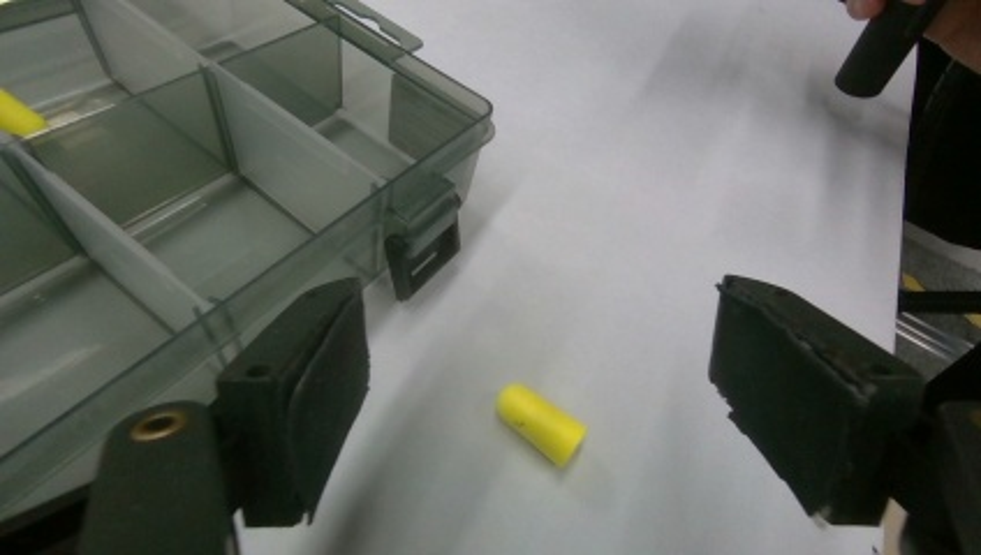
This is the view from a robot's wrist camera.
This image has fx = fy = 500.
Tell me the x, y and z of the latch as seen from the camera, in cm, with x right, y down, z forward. -1.9, -0.9, 13.8
